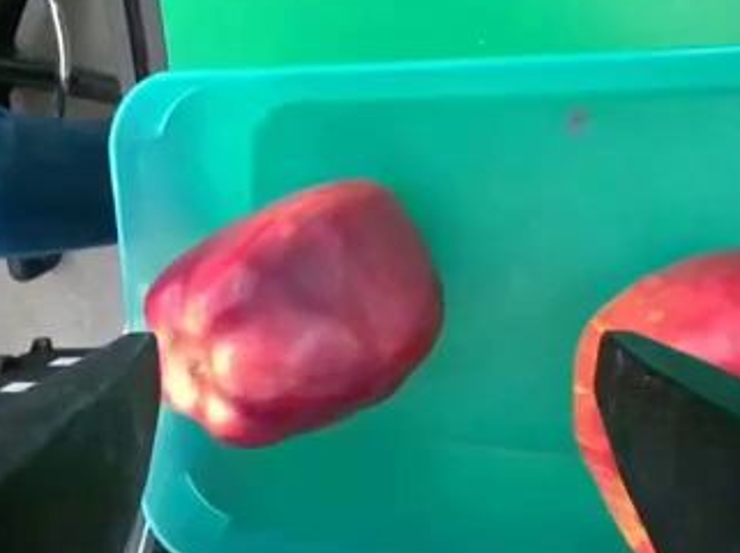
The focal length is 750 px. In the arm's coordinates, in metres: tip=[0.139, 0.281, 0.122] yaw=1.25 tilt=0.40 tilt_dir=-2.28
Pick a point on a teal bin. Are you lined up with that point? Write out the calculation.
Teal bin: at (552, 148)
Where the gripper would land: (504, 217)
Error right in the image: about 0.012 m
Error up in the image: about 0.020 m
Image right, in the arm's axes = (cos(yaw), sin(yaw)) = (cos(1.25), sin(1.25)) = (0.315, 0.949)
Image up, in the arm's axes = (-sin(yaw), cos(yaw)) = (-0.949, 0.315)
Move = error right * image right + error up * image up = 0.012 * (0.315, 0.949) + 0.020 * (-0.949, 0.315) = (-0.015, 0.018) m
Goal = tip + move = (0.139, 0.281) + (-0.015, 0.018) = (0.124, 0.299) m
Length of the move = sqrt((-0.015)^2 + 0.018^2) = 0.023 m
Lined up (within 0.02 m)? 0.023 >= 0.02, so no
